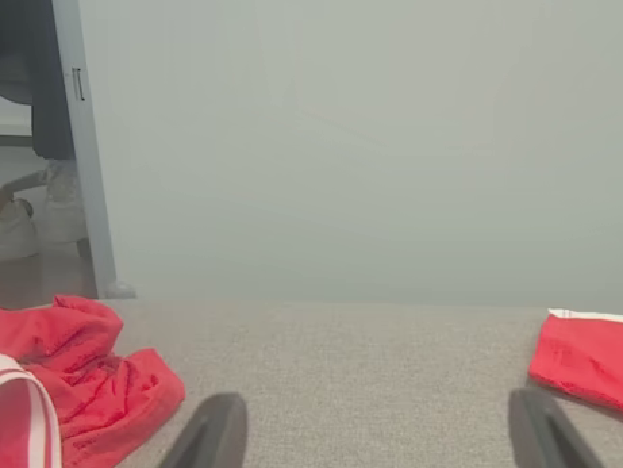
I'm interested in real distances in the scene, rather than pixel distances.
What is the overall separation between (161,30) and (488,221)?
17.32 inches

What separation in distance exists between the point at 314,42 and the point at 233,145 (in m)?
0.154

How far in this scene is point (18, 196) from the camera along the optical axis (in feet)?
6.024

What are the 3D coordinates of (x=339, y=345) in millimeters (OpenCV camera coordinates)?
(20, 79, 466)

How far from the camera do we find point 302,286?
35.41 inches

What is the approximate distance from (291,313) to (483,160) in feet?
1.280

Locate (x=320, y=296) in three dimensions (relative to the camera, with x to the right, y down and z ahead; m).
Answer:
(0.013, 0.085, 0.899)

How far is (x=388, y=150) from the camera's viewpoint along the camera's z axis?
829 millimetres

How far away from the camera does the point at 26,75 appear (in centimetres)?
168.3

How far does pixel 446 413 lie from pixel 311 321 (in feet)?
0.552

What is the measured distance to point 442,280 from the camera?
0.870 m

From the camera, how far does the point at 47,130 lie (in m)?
1.558

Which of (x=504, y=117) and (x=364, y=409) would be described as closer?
(x=364, y=409)

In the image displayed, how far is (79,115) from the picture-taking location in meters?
0.870

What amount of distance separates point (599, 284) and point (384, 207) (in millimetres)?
301

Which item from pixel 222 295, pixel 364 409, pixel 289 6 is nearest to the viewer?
pixel 364 409

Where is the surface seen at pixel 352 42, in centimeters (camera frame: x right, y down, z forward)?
(4.8, -21.1, 79.7)

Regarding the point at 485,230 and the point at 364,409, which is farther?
the point at 485,230

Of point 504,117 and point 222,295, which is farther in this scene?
point 222,295

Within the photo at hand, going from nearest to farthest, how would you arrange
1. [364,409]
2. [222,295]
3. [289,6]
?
[364,409] → [289,6] → [222,295]

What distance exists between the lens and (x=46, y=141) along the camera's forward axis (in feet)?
5.090

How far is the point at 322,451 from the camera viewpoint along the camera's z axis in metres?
0.342

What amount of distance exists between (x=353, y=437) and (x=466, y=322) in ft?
0.605
